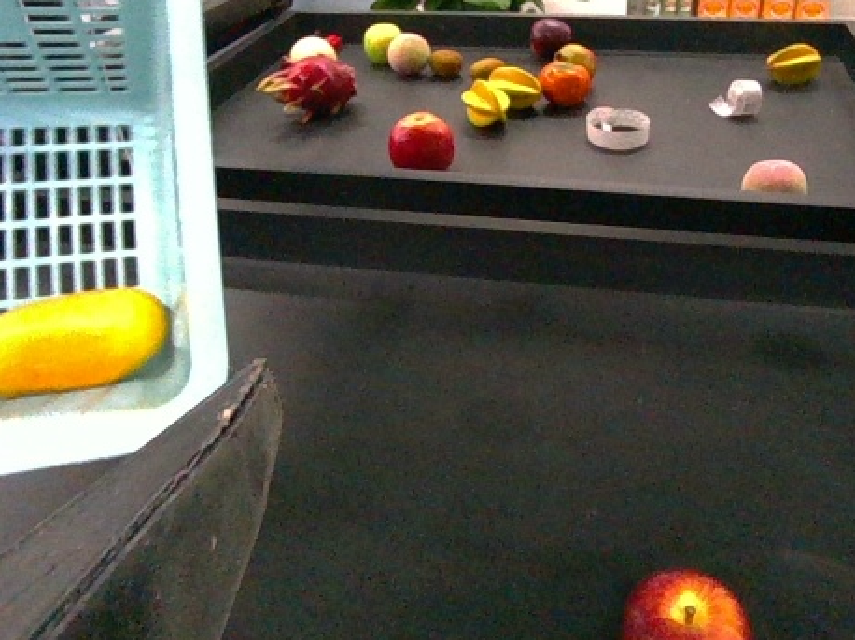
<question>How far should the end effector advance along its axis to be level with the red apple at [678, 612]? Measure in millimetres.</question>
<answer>196</answer>
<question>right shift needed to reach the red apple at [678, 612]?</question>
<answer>yes</answer>
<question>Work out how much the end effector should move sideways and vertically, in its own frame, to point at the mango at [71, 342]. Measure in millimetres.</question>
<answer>left 271; down 220</answer>
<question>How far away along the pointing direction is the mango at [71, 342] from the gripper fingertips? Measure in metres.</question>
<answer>0.268</answer>
